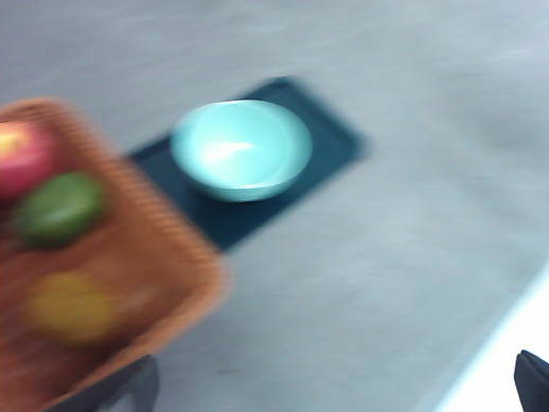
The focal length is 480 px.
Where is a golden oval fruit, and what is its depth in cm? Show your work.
Pixel: (71, 305)
Edges: (38, 286), (108, 333)
Span in the image = sqrt((108 - 38)^2 + (333 - 286)^2) = 84 px
Actual span: about 6.6 cm
Distance = focal length * actual span / span in the image = 480 * 6.6 / 84 = 37.7 cm
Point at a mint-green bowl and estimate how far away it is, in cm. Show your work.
Pixel: (243, 149)
Edges: (171, 150), (312, 150)
Span in the image = 312 - 171 = 141 px
Actual span: about 16.4 cm
Distance = focal length * actual span / span in the image = 480 * 16.4 / 141 = 55.8 cm
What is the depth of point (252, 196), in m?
0.505
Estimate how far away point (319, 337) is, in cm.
46.9
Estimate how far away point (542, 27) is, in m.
0.825
